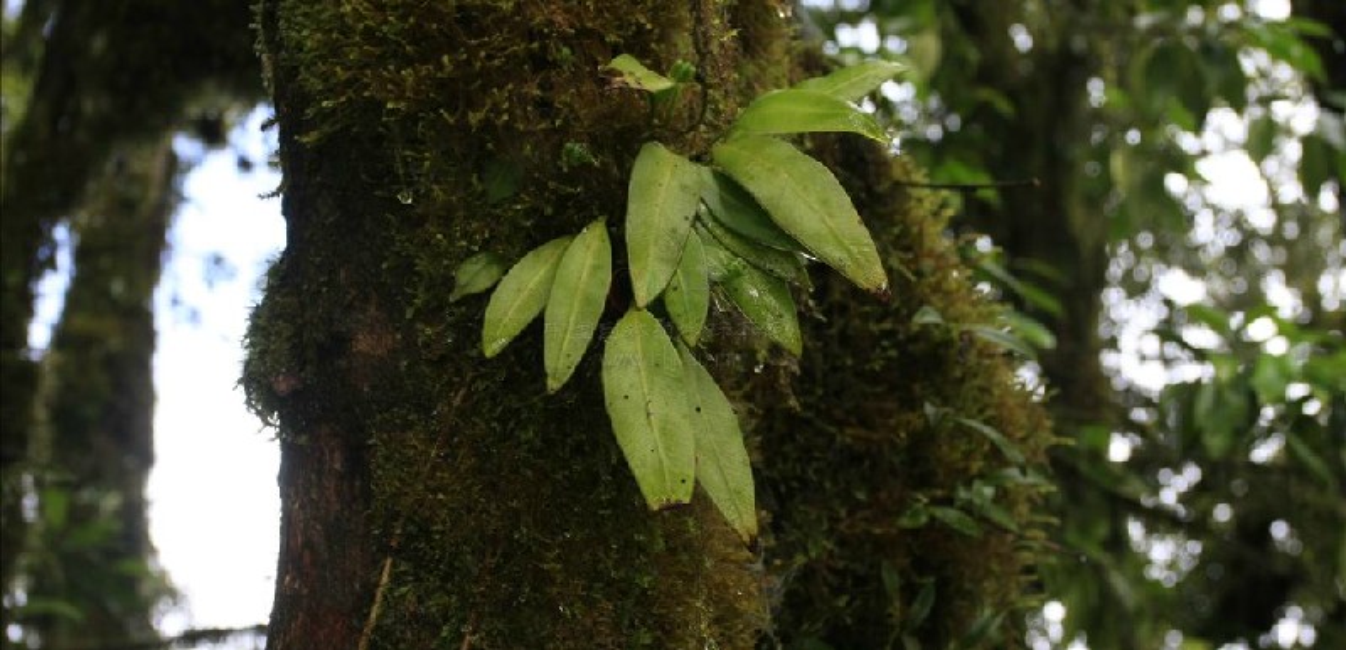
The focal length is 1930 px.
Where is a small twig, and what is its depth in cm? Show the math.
Position in the image: (974, 186)
Opposite edges: (898, 184), (1041, 184)
Span in the image = 1041 - 898 = 143 px
Actual span ≈ 8.4 cm
Depth = focal length × actual span / span in the image = 1930 × 8.4 / 143 = 113.4 cm
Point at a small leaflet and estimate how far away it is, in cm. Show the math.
Position in the image: (649, 410)
Opposite edges: (629, 312), (671, 506)
Span in the image = √((671 - 629)² + (506 - 312)²) = 198 px
Actual span ≈ 8.5 cm
Depth = focal length × actual span / span in the image = 1930 × 8.5 / 198 = 82.9 cm
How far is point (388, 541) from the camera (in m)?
0.862
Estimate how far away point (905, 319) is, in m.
1.123
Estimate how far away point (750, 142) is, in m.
0.879
